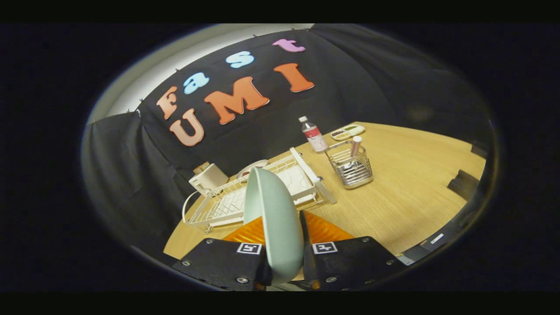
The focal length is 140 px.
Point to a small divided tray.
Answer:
(348, 130)

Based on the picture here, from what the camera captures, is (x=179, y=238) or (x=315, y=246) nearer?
(x=315, y=246)

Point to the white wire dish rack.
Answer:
(225, 207)

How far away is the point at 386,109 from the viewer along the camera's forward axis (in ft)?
2.309

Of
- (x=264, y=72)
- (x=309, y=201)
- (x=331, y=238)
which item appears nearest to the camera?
(x=331, y=238)

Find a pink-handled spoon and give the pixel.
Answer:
(355, 146)

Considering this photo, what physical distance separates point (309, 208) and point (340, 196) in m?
0.072

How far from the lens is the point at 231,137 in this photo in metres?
0.790

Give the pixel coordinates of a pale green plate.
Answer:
(273, 218)

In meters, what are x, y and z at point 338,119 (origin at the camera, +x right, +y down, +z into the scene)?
(0.326, -0.298, 0.764)

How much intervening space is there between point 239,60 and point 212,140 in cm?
58.7

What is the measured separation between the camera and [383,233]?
14.8 centimetres

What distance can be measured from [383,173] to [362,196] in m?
0.090

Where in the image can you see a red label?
(313, 133)

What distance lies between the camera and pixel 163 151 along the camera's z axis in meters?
0.780

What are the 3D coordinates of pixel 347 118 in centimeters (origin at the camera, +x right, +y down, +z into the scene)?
(38.7, -30.9, 76.0)

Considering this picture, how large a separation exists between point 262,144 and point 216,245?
30.54 inches

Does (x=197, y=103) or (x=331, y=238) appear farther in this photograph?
(x=197, y=103)

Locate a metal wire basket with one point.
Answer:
[352, 168]

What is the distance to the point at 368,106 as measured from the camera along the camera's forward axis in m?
0.712

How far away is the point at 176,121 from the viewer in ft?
2.342

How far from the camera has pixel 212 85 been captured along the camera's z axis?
645mm

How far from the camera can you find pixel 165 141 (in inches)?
29.78
